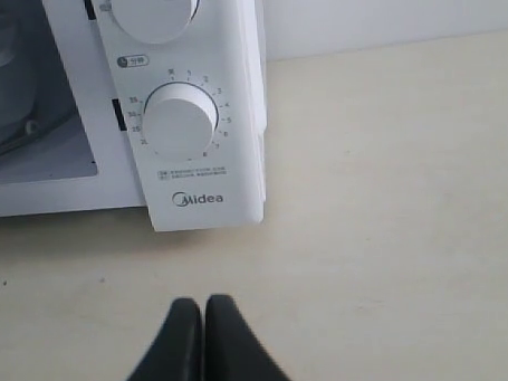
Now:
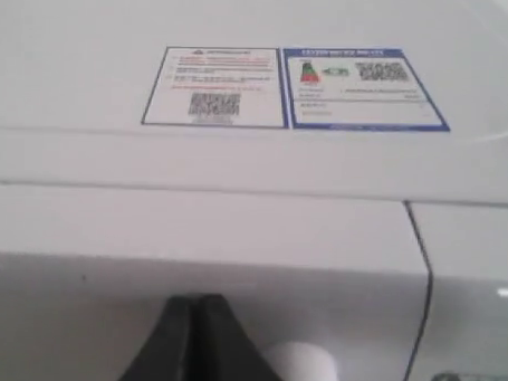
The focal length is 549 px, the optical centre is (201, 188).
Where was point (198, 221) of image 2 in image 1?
out of view
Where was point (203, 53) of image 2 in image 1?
out of view
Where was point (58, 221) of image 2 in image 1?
out of view
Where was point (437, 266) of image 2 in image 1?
out of view
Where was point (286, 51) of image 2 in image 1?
out of view
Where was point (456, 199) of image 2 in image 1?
out of view
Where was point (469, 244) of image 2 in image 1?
out of view
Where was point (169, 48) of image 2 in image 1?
out of view
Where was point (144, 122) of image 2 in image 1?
out of view
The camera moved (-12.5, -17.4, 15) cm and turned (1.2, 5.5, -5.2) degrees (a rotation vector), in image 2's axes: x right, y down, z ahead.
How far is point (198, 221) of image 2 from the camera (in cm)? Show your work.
In image 1: out of view, so can't triangulate
Depth by eye ≈ 12.3 cm
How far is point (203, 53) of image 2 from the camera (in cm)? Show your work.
In image 1: out of view, so can't triangulate
Depth by eye ≈ 20.4 cm
